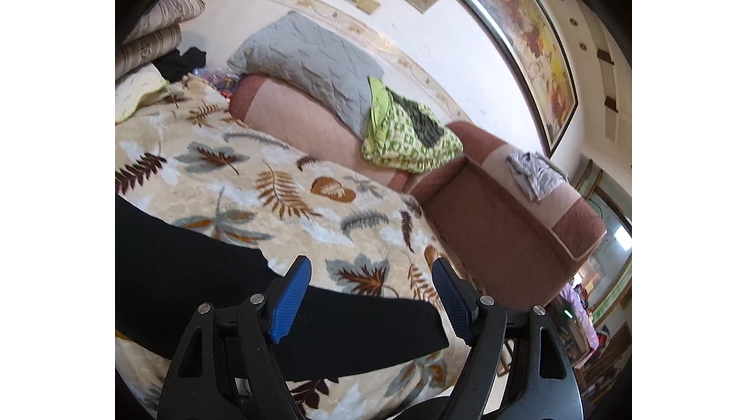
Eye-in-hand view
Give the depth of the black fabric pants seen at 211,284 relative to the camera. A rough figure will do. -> Maybe 15 centimetres.
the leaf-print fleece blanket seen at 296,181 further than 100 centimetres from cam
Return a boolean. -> False
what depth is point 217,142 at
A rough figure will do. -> Somewhere near 33 centimetres.
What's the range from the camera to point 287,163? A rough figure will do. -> Looks like 47 centimetres.
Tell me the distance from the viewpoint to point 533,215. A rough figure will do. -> It's about 50 centimetres away.
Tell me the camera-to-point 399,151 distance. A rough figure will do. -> 68 centimetres or so.
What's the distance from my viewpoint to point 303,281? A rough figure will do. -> Roughly 9 centimetres.
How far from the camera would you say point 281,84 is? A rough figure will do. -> That's 52 centimetres.
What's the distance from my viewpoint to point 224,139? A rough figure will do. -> Around 35 centimetres.
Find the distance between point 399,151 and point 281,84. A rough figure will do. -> roughly 48 centimetres
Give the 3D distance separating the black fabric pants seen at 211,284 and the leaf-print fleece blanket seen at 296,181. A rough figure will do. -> 32 centimetres
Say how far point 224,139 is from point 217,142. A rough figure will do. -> 3 centimetres
